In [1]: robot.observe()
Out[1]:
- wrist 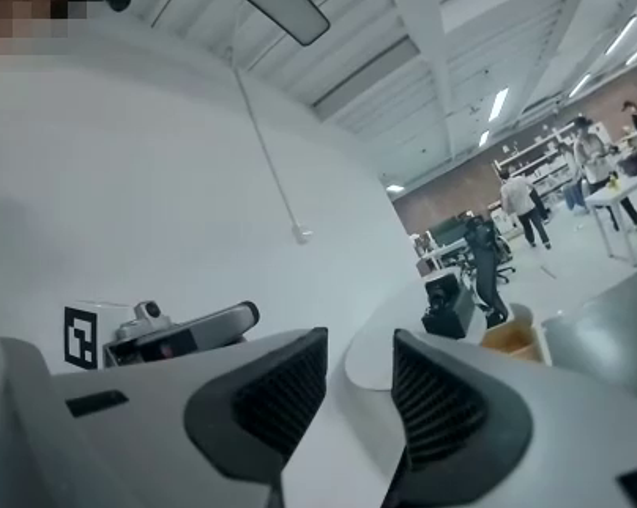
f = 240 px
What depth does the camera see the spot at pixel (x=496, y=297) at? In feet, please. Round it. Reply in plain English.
Somewhere near 5 feet.
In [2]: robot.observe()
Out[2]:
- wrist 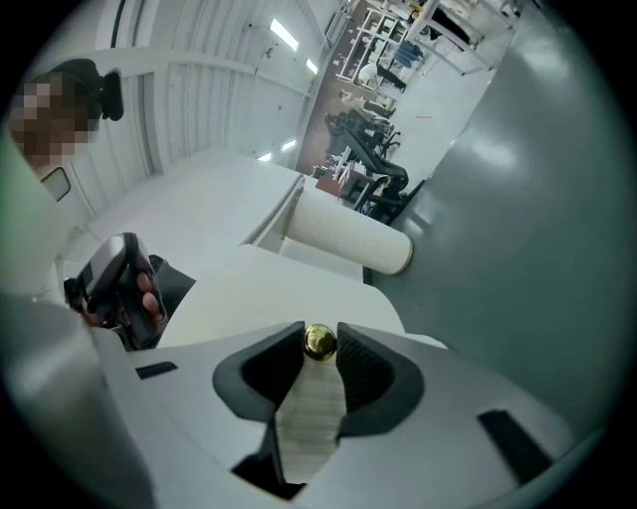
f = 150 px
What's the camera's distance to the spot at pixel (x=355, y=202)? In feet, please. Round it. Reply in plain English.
I'd say 5 feet.
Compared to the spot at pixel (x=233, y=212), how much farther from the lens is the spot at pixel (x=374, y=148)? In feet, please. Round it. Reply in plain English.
4 feet more distance.
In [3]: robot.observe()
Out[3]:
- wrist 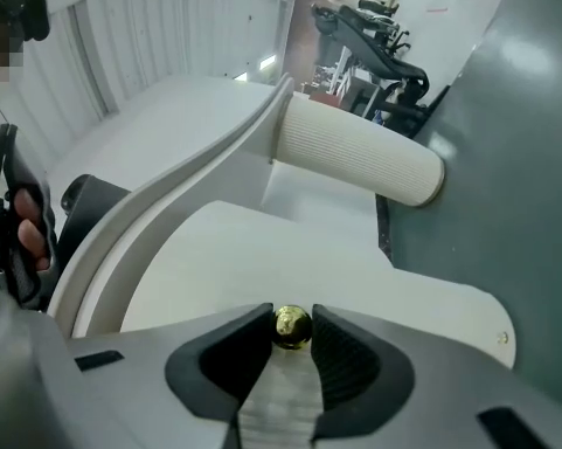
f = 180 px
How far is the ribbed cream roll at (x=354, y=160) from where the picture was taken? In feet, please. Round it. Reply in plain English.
It's 2 feet away.
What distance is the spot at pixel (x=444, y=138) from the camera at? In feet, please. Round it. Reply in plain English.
Somewhere near 2 feet.
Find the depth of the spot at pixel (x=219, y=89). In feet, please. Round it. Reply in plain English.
The camera is 5 feet from the spot at pixel (x=219, y=89).
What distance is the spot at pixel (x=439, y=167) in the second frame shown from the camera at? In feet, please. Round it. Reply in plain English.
I'd estimate 2 feet.
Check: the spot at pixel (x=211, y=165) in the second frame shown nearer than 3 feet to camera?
no
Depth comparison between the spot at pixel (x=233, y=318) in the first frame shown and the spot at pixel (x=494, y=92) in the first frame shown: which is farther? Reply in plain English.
The spot at pixel (x=494, y=92) in the first frame shown is deeper.
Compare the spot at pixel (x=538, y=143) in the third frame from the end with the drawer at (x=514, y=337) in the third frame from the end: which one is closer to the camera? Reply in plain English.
Closer: the drawer at (x=514, y=337) in the third frame from the end
